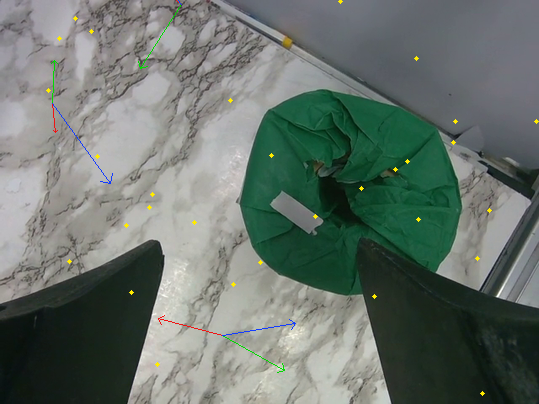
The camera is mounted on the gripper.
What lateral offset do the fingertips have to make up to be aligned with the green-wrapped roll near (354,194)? 2.0 inches right
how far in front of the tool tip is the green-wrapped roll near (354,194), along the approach 1.4 inches
